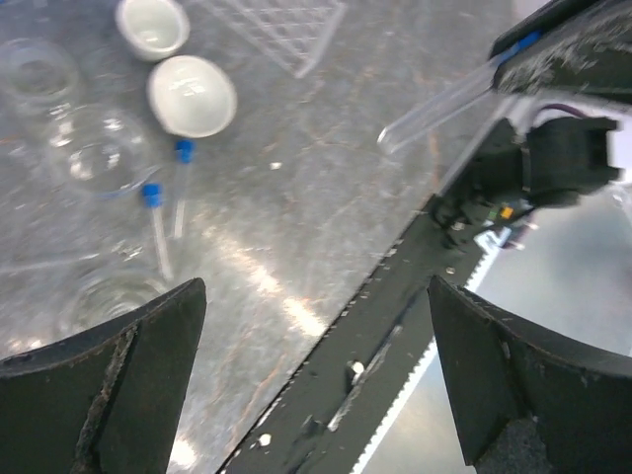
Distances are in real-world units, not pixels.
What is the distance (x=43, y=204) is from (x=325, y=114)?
0.844ft

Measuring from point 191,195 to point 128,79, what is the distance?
103mm

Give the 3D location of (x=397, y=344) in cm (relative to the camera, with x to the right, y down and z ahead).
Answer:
(8.3, 11.5, 42.2)

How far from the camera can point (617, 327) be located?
2.141 ft

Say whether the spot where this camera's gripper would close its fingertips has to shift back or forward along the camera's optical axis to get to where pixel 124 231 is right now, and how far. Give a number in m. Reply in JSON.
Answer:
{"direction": "forward", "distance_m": 0.151}

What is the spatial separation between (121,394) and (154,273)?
0.239m

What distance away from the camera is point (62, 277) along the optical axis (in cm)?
27.9

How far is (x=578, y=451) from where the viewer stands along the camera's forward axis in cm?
6.6

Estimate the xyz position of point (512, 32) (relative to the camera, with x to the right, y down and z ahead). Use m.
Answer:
(0.082, -0.089, 0.164)

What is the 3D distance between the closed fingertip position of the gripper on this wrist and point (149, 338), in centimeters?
6.6

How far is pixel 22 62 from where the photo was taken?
10.77 inches

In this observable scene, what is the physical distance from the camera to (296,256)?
37.1 cm

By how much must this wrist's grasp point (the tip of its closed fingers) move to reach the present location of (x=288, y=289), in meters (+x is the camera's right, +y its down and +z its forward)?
(-0.029, 0.030, 0.216)

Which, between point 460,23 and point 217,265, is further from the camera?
point 460,23

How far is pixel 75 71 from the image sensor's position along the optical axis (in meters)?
0.289

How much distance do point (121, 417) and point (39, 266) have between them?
24.3cm

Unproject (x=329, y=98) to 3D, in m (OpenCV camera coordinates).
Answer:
(0.008, -0.144, 0.397)

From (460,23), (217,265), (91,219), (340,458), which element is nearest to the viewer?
(91,219)

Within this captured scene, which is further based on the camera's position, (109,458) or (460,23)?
(460,23)

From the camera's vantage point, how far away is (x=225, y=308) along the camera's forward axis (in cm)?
33.6

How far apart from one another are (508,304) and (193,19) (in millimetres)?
493

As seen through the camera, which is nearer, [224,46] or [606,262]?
[224,46]

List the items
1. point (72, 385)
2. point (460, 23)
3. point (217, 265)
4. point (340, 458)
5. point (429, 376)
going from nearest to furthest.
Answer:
point (72, 385)
point (217, 265)
point (340, 458)
point (429, 376)
point (460, 23)

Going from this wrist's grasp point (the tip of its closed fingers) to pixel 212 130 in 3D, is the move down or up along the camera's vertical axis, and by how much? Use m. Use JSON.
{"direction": "up", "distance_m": 0.107}

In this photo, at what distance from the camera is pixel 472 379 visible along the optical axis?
0.107m

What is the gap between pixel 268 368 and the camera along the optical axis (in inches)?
13.84

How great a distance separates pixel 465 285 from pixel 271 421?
27.9cm
